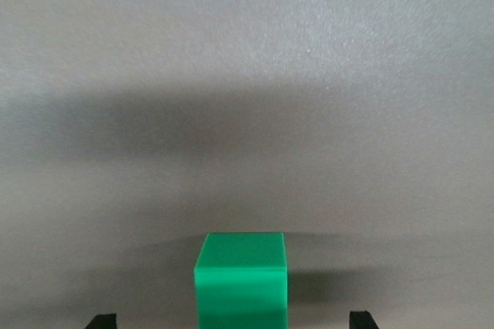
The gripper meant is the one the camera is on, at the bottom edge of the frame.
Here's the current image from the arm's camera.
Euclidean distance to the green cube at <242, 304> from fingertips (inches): 0.7
